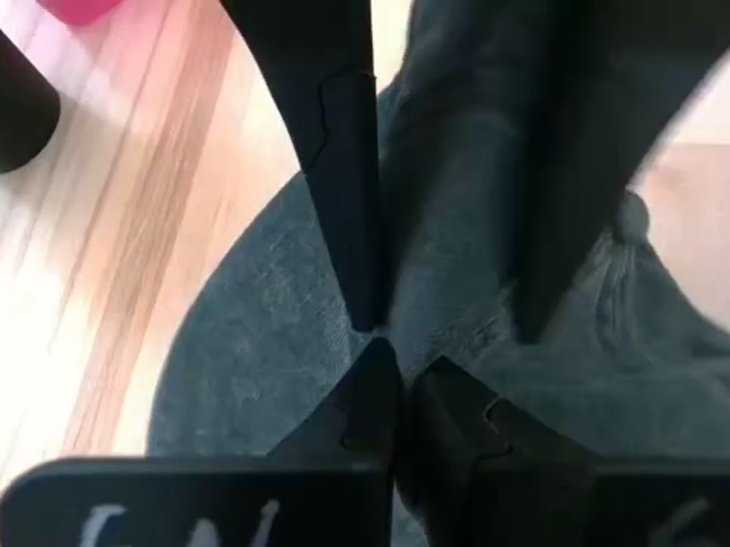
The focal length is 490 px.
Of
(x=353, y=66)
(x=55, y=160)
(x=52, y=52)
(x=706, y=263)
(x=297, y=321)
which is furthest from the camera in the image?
(x=52, y=52)

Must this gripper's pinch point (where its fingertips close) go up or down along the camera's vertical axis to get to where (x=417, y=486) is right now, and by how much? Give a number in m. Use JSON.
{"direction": "down", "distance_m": 0.019}

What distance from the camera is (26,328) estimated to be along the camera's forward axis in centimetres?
23.3

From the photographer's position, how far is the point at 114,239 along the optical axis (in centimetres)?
24.0

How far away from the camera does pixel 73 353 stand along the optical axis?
22.3 centimetres

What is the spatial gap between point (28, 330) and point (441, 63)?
9.11 inches

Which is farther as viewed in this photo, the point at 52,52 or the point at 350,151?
the point at 52,52

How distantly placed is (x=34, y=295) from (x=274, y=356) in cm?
16.9

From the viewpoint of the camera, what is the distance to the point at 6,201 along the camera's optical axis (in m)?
0.263

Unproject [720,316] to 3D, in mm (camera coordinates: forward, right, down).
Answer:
(175, 126, 15)

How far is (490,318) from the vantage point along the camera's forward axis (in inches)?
4.25

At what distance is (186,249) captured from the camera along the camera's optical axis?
229mm

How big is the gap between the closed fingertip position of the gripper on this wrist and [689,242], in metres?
0.141

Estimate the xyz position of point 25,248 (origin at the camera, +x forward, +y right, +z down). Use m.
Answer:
(0.250, -0.176, -0.013)

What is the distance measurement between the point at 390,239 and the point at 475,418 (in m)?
0.050

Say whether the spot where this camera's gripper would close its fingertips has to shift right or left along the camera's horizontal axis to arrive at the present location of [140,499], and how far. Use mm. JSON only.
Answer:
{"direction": "left", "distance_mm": 24}

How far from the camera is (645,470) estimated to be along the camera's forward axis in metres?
0.035

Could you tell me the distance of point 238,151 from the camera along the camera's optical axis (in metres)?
0.242

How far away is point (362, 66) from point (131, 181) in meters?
0.207

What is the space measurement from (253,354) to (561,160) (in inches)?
3.91

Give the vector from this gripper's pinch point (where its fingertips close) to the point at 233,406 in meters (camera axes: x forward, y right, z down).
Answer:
(0.034, -0.047, 0.019)

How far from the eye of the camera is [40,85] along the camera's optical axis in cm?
26.3

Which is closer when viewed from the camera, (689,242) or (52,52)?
(689,242)

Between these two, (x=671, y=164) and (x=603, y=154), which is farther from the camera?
(x=671, y=164)

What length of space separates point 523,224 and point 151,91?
0.242 meters

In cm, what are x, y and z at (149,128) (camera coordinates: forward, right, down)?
(25.9, -11.4, -7.7)

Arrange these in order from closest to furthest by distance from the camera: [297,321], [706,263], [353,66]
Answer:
[353,66] → [297,321] → [706,263]
